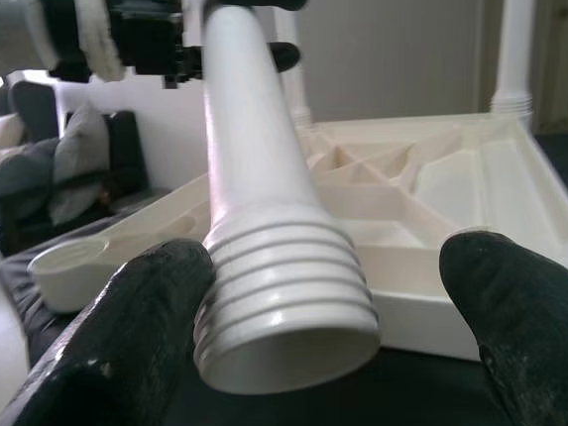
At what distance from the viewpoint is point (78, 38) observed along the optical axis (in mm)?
205

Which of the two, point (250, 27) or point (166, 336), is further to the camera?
point (250, 27)

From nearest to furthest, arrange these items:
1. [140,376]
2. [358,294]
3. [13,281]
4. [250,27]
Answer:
[140,376] → [358,294] → [250,27] → [13,281]

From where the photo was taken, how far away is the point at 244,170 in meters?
0.121

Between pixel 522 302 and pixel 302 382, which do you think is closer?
pixel 522 302

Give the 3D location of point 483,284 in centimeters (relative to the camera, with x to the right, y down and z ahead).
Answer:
(4.1, 1.5, 8.1)

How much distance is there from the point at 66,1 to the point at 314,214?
18.1 centimetres

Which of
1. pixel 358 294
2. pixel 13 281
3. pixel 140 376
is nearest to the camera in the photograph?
pixel 140 376

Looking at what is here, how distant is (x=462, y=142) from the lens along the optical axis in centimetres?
45.1

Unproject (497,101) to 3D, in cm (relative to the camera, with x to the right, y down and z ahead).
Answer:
(25.7, -13.5, 47.6)

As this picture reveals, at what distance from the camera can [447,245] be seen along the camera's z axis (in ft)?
0.316

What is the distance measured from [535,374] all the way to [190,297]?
6.5cm

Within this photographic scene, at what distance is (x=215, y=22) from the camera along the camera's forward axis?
0.197 m

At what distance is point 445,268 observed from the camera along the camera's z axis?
96 mm

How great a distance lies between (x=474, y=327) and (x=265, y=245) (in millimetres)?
50

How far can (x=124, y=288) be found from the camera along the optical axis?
73mm

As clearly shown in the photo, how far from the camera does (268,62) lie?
17.4 centimetres

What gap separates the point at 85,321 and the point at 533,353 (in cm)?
7.4

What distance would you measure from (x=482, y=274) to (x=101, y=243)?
28.5 centimetres

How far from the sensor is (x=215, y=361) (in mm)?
87

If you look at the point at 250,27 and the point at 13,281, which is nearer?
the point at 250,27

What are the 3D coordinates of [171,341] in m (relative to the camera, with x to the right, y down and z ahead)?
(-0.021, 0.024, 0.074)
